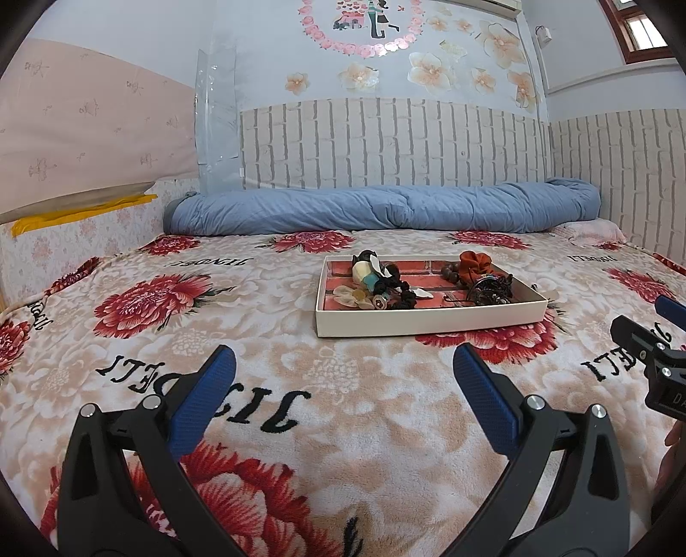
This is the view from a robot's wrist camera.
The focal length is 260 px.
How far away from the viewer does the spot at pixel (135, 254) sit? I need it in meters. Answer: Estimated at 0.71 m.
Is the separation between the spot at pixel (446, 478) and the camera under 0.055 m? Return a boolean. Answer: False
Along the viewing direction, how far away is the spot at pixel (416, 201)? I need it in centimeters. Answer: Looks like 92 cm.
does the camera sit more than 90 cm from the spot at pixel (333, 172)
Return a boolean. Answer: True
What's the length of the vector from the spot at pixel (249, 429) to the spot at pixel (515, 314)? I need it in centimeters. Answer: It comes to 34 cm.
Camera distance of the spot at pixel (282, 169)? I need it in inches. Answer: Approximately 50 in.
